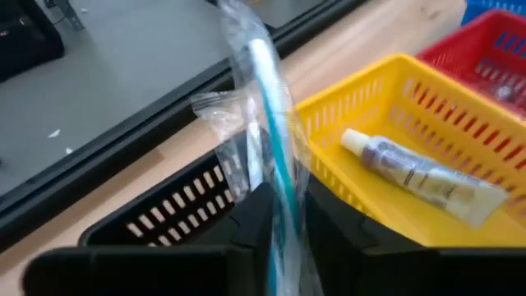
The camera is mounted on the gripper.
gripper advance to level with the tube seen at (455, 191) - 0.049 m
the yellow basket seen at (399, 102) side-to-side offset from the jaws - right by 0.095 m
Cam-frame end effector up/down to face the yellow basket - up
